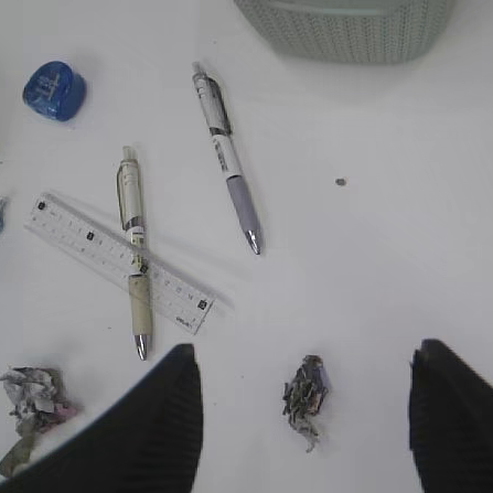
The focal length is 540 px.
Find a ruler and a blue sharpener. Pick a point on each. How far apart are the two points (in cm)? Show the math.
Ruler: pixel (68, 231), depth ≈ 38.0 cm
Blue sharpener: pixel (54, 90), depth ≈ 39.1 cm
Difference in the image plane ≈ 10.2 cm
Depth difference = 39.1 - 38.0 = 1.1 cm
Total distance = sqrt(difference in the image plane^2 + depth difference^2) = sqrt(10.2^2 + 1.1^2) = 10.3 cm
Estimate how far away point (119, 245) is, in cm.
36.5
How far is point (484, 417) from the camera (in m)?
0.085
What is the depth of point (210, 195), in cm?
37.3
